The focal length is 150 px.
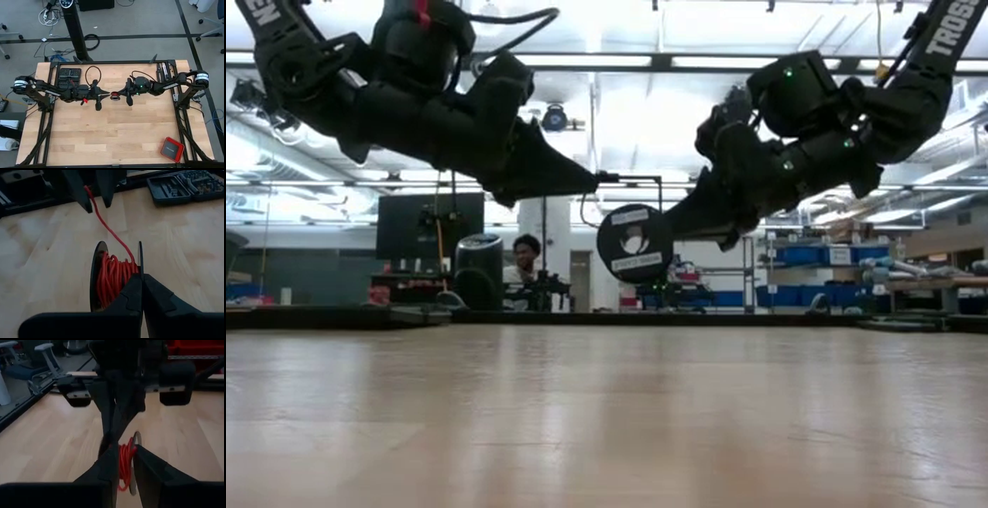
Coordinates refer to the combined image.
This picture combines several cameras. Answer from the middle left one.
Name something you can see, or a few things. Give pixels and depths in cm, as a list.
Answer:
- spool (96,274): 10.8 cm

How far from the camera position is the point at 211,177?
1.261 feet

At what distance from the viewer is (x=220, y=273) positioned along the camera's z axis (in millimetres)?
201

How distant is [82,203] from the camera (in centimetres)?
12.0

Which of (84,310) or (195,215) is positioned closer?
(84,310)

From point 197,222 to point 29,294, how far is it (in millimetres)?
334

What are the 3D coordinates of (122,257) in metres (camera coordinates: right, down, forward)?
(0.020, 0.007, 0.271)

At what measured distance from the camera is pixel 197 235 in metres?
0.268

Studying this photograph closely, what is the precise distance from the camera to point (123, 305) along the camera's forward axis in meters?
0.062

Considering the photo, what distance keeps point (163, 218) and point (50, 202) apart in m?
0.379

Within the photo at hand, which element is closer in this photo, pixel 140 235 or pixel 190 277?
pixel 190 277

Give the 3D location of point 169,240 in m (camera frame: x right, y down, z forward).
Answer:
(0.107, -0.025, 0.276)

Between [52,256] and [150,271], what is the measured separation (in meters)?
0.202

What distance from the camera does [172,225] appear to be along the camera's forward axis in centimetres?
30.7

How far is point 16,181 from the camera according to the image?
0.169 metres

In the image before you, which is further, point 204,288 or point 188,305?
point 204,288

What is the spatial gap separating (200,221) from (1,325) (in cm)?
37.9

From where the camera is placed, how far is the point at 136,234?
31.0 cm
